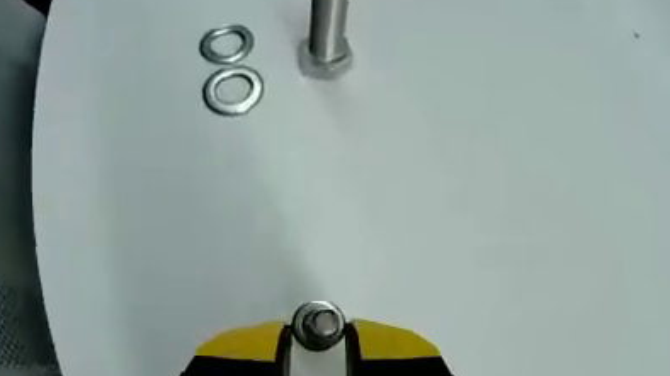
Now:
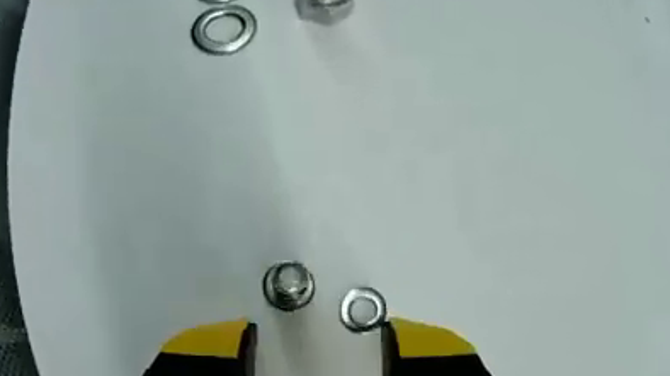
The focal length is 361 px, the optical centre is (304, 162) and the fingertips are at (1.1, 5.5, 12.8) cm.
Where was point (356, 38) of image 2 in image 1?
[357, 86]
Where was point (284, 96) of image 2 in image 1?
[294, 151]
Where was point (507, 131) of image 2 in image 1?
[504, 165]
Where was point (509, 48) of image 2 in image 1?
[503, 84]
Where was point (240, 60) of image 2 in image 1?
[250, 118]
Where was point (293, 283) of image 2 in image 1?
[328, 326]
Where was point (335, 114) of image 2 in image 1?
[343, 166]
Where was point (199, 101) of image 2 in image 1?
[215, 159]
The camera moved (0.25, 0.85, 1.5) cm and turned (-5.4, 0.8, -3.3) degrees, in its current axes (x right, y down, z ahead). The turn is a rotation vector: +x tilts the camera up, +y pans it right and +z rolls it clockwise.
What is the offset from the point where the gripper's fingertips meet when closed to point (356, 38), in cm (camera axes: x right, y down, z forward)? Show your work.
Same point in image 1: (357, 86)
Lens distortion: too large to triangulate
Depth ≈ 18.7 cm
Right of the camera ≈ 2.8 cm
Down from the camera ≈ -6.8 cm
From the fingertips = (right, down, depth) - fingertips = (2.8, -6.8, 18.7) - (1.1, 5.5, 12.8) = (1.7, -12.3, 5.9) cm
Would closing now pinch that exact spot? no
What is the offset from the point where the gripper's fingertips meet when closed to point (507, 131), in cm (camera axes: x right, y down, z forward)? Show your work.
Same point in image 1: (504, 165)
Lens distortion: too large to triangulate
Depth ≈ 17.1 cm
Right of the camera ≈ 10.9 cm
Down from the camera ≈ -1.7 cm
From the fingertips = (right, down, depth) - fingertips = (10.9, -1.7, 17.1) - (1.1, 5.5, 12.8) = (9.8, -7.2, 4.3) cm
Would closing now pinch that exact spot? no
